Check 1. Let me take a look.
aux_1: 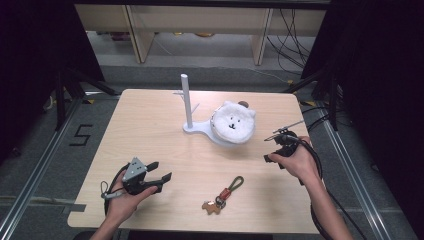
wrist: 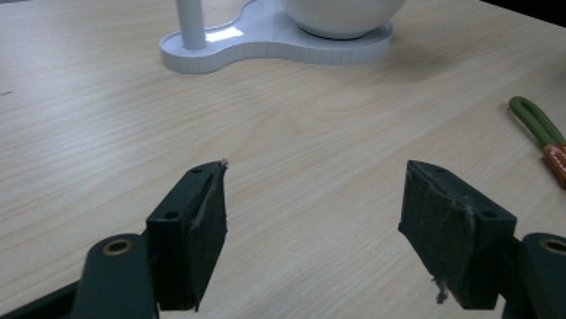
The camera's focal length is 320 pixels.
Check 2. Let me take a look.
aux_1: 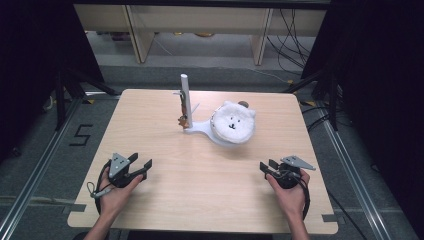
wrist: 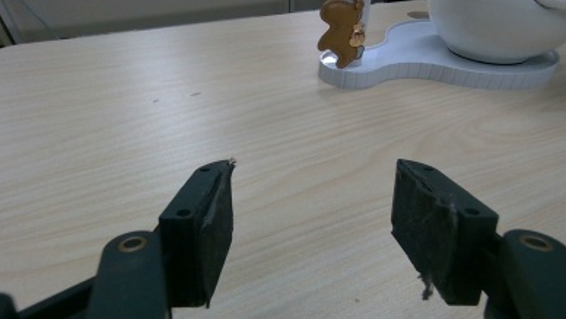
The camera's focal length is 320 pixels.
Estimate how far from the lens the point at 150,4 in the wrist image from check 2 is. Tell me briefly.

About 136.3 cm.

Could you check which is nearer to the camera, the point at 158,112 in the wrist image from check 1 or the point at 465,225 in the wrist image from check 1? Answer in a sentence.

The point at 465,225 in the wrist image from check 1 is closest.

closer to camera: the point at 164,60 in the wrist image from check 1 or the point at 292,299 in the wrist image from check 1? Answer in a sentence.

The point at 292,299 in the wrist image from check 1 is closer to the camera.

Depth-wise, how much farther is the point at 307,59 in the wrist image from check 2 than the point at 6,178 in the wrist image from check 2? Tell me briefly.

14.3 cm more distance.

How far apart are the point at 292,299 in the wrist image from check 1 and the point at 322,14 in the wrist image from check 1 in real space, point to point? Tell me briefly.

About 23.4 cm, straight-line.

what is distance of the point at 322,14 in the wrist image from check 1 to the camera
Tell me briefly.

Looks like 27.4 cm.

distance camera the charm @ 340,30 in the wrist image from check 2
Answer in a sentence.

The charm @ 340,30 in the wrist image from check 2 sits about 25.5 cm away.

